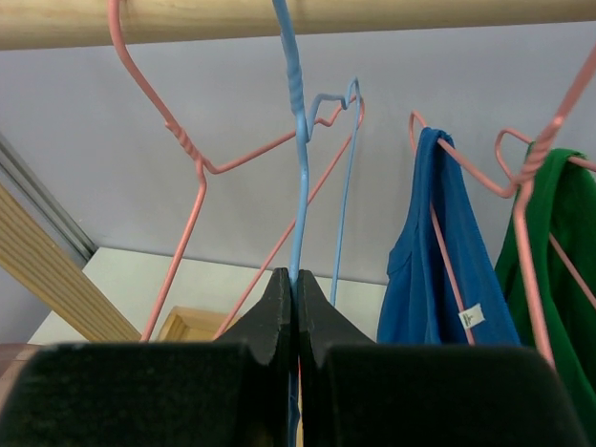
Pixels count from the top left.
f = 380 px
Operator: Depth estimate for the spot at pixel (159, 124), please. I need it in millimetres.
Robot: 541 mm.
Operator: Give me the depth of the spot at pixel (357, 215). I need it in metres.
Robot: 0.579 m.
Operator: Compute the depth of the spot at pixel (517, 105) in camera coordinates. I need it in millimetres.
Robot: 390 mm.
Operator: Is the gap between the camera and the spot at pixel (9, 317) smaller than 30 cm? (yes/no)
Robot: No.
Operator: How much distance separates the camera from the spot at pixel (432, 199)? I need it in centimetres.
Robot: 29.3 cm.
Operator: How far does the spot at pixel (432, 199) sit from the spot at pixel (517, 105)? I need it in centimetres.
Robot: 19.0 cm.
